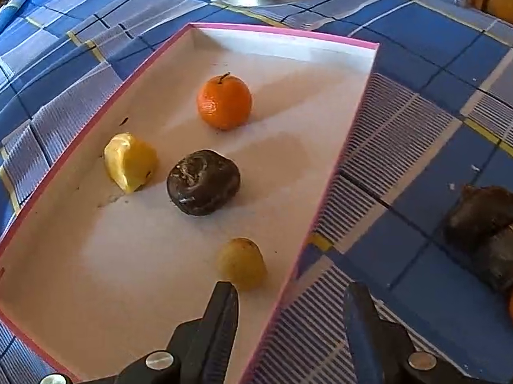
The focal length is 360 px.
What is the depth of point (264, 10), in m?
0.382
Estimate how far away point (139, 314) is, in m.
0.189
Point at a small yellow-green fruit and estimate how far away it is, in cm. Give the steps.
Position in the image: (243, 262)
Endpoints: (233, 238), (250, 290)
Apparent size = √((250 − 233)² + (290 − 238)²) = 55 px
Actual size ≈ 2.8 cm
Distance from the camera = focal length × actual size ÷ apparent size = 360 × 2.8 ÷ 55 = 18.3 cm
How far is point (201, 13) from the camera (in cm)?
40.3
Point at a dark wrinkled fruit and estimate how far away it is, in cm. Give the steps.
Position in the image: (203, 181)
Endpoints: (177, 208), (227, 158)
Apparent size = √((227 − 177)² + (208 − 158)²) = 71 px
Actual size ≈ 4.2 cm
Distance from the camera = focal length × actual size ÷ apparent size = 360 × 4.2 ÷ 71 = 21.3 cm
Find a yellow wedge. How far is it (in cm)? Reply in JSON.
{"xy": [129, 162], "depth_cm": 22.3}
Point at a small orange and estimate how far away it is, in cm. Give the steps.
Position in the image: (224, 101)
Endpoints: (197, 112), (251, 94)
Apparent size = √((251 − 197)² + (112 − 94)²) = 57 px
Actual size ≈ 4.1 cm
Distance from the camera = focal length × actual size ÷ apparent size = 360 × 4.1 ÷ 57 = 25.9 cm
